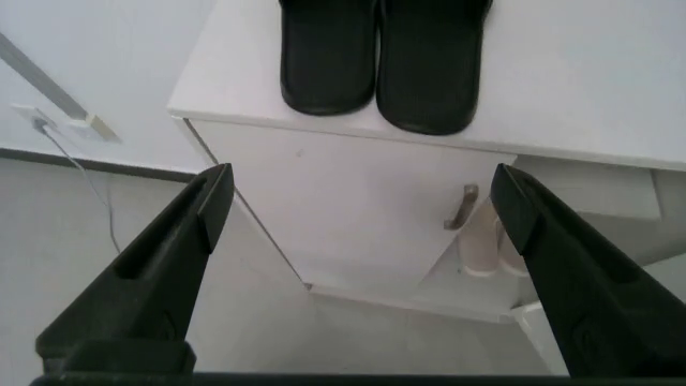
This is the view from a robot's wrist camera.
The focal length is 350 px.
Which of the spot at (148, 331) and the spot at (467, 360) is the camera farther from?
The spot at (467, 360)
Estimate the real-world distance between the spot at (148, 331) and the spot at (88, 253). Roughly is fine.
132 centimeters
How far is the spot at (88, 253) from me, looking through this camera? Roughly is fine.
112 centimeters
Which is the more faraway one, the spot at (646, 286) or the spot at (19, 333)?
The spot at (19, 333)
